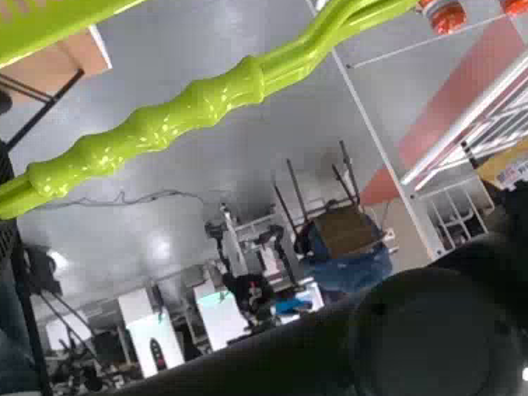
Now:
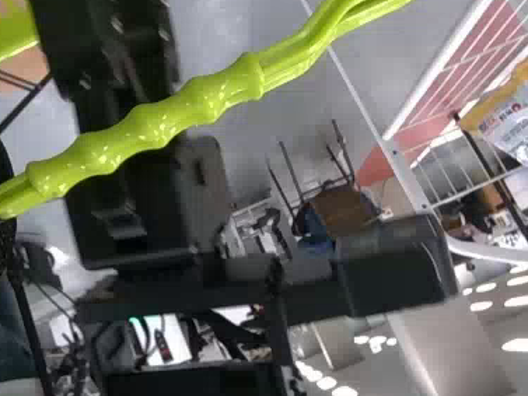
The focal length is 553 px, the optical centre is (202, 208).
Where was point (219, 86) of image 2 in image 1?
moved
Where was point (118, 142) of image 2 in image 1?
moved
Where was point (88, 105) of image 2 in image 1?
moved
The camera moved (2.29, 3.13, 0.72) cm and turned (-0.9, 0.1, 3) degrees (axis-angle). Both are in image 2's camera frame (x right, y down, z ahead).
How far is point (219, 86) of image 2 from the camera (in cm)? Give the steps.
Same point in image 1: it moved, so can't triangulate
Depth by eye ≈ 16.0 cm
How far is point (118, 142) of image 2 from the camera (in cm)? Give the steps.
Same point in image 1: it moved, so can't triangulate
Depth by eye ≈ 17.1 cm
